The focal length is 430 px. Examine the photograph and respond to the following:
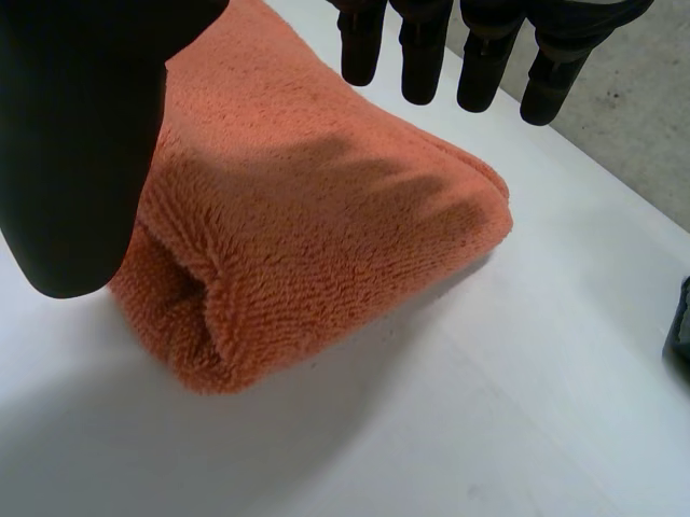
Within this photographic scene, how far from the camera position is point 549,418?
178 mm

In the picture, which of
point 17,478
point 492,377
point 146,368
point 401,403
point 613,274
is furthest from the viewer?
point 613,274

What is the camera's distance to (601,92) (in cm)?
57.2

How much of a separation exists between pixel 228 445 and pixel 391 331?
80 millimetres

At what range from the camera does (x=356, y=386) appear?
0.481 ft

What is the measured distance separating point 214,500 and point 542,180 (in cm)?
39.2

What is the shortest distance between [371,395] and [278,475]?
0.141 feet

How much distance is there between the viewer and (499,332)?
204 millimetres

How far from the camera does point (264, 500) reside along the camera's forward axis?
11.0 centimetres

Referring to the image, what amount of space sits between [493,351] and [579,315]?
0.094 metres

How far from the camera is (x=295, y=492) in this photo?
0.376 feet

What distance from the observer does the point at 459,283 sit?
0.712ft

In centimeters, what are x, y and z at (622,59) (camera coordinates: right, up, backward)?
(36.6, 25.5, -54.8)

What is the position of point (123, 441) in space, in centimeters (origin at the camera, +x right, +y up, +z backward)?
(-5.5, -4.7, -10.6)

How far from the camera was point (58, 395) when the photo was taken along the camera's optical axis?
0.353ft

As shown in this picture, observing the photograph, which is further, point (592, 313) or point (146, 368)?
point (592, 313)

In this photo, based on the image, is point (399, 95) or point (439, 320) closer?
point (439, 320)

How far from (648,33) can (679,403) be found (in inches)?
19.79

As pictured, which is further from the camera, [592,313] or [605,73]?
[605,73]

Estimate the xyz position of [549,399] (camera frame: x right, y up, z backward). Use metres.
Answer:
(0.092, -0.064, -0.187)

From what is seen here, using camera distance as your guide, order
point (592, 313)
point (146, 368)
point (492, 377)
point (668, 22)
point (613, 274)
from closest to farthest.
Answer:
point (146, 368)
point (492, 377)
point (592, 313)
point (613, 274)
point (668, 22)

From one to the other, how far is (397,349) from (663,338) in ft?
0.741

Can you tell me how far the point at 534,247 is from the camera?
287mm
